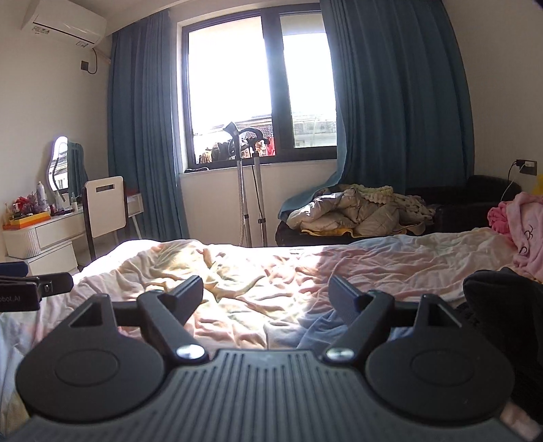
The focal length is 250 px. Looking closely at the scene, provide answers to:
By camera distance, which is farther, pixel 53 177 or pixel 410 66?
pixel 410 66

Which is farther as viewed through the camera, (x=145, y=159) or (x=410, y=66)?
(x=145, y=159)

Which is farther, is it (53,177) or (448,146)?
(448,146)

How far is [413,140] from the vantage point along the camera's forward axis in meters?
1.603

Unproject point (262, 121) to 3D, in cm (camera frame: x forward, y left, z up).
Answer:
(196.8, 7.3, 81.1)

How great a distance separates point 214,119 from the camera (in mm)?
2032

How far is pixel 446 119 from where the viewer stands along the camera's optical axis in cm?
152.0

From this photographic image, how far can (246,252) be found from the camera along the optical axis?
70.8 centimetres

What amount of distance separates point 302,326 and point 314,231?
3.138ft

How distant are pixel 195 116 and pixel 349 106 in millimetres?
1299

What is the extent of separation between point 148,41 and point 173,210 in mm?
1560

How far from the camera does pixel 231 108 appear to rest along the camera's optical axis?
1.979 metres

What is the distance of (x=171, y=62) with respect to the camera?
5.611 feet

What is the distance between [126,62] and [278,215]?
1951mm

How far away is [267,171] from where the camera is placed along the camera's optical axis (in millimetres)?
1885

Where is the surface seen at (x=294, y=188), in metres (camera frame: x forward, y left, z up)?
(1.868, -0.171, 0.239)

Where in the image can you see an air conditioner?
[63,23]

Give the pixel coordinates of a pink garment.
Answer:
(526,227)

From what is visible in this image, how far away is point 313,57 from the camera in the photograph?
5.705ft

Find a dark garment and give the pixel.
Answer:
(502, 306)
